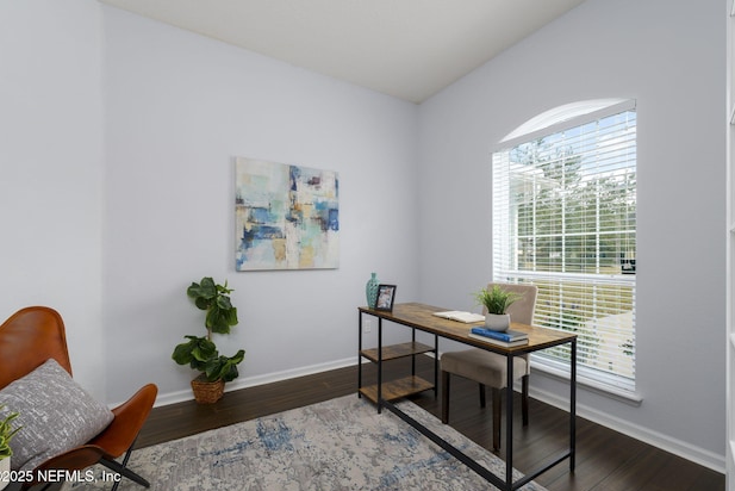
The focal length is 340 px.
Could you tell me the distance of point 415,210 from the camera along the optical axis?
4061mm

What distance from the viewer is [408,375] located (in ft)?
10.5

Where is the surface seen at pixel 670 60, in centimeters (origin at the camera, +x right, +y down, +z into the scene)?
(181, -111, 199)

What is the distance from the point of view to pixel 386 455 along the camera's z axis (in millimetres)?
1960

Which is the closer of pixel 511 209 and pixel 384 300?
pixel 384 300

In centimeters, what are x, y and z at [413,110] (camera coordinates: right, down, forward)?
(57, -164, 407)

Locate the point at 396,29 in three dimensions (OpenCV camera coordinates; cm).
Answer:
(23, -176, 273)

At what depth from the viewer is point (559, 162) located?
2.65 metres

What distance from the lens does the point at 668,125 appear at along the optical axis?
6.55ft

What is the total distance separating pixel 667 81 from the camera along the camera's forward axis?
200 centimetres

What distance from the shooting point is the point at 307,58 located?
10.3ft

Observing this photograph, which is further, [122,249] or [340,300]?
[340,300]

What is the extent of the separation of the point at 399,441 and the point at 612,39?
2998mm

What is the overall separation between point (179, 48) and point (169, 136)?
74 cm

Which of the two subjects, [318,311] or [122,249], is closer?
[122,249]

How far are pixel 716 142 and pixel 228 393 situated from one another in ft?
12.2

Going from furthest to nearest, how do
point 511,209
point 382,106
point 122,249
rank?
point 382,106
point 511,209
point 122,249

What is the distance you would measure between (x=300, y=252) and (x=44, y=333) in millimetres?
1850

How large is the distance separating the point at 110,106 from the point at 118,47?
46 cm

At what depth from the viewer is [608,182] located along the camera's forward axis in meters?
2.33

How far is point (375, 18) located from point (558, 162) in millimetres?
1826

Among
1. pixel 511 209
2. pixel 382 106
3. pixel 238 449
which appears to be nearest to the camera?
pixel 238 449

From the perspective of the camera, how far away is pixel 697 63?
1886 mm
